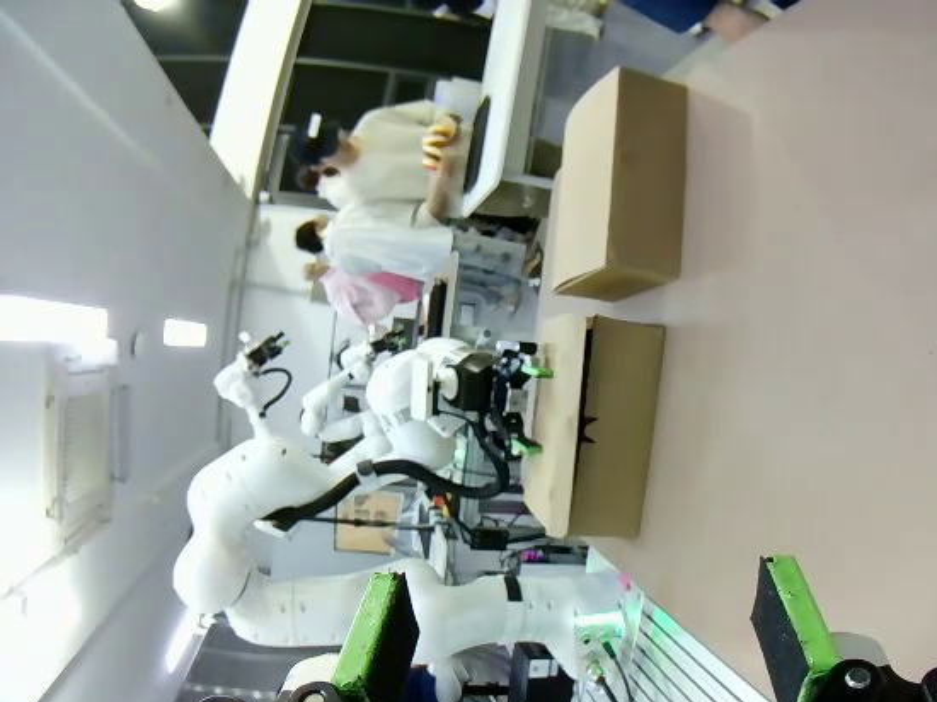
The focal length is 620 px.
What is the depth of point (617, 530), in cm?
68.0
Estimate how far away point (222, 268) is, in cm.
451.2
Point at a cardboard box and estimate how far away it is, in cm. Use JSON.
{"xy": [585, 484], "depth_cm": 66.1}
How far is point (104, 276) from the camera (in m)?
2.419
